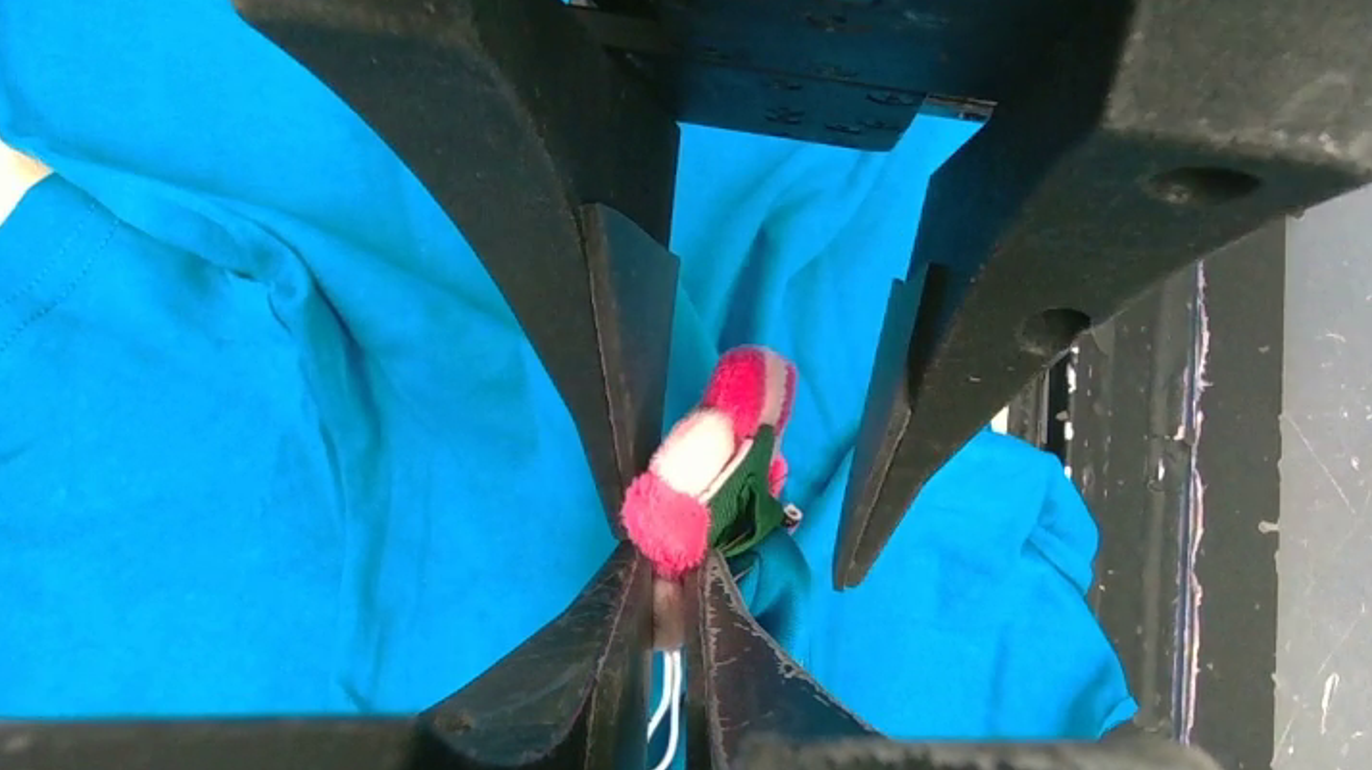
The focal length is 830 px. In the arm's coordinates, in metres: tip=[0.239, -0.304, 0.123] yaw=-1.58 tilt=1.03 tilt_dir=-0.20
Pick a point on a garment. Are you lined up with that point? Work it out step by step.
Garment: pixel (225, 406)
Going straight down, the gripper lands at: (579, 560)
Gap right in the picture ~ -0.098 m
Gap up in the picture ~ 0.041 m
Picture right, in the arm's axes = (cos(yaw), sin(yaw)) = (cos(-1.58), sin(-1.58)) = (-0.009, -1.000)
Picture up, in the arm's axes = (-sin(yaw), cos(yaw)) = (1.000, -0.009)
Move = gap right * picture right + gap up * picture up = -0.098 * (-0.009, -1.000) + 0.041 * (1.000, -0.009) = (0.042, 0.098) m
New position = tip + move = (0.239, -0.304) + (0.042, 0.098) = (0.281, -0.206) m
Distance to move = sqrt(0.042**2 + 0.098**2) = 0.107 m
Lined up (within 0.02 m)? 0.107 >= 0.02, so no
